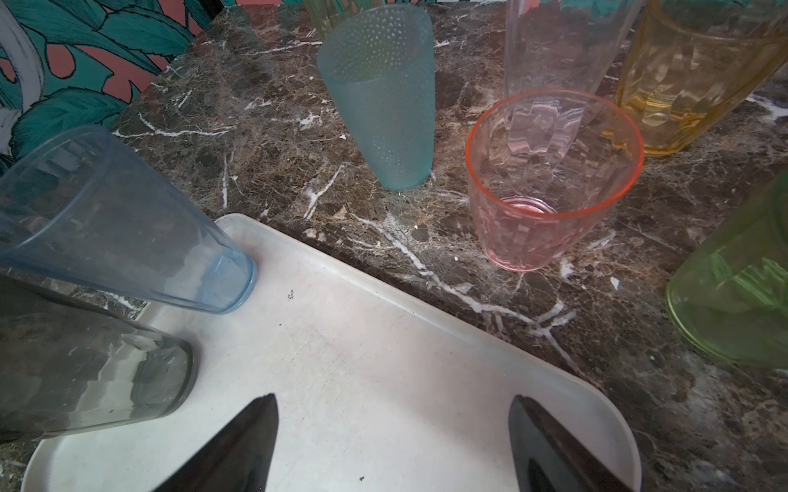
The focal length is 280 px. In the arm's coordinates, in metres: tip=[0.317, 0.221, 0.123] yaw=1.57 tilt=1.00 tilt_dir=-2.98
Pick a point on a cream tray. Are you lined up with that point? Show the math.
Cream tray: at (384, 340)
Going straight down, the gripper lands at: (425, 417)
Error right in the image ≈ -0.028 m
Error up in the image ≈ 0.048 m
Image right, in the arm's axes = (cos(yaw), sin(yaw)) = (cos(1.57), sin(1.57)) = (0.001, 1.000)
Image up, in the arm's axes = (-sin(yaw), cos(yaw)) = (-1.000, 0.001)
Move = error right × image right + error up × image up = -0.028 × (0.001, 1.000) + 0.048 × (-1.000, 0.001) = (-0.048, -0.028) m
New position = tip + move = (0.317, 0.221) + (-0.048, -0.028) = (0.269, 0.193) m
Length of the move = √((-0.048)² + (-0.028)²) = 0.056 m
Lined up (within 0.02 m)? 0.056 ≥ 0.02, so no
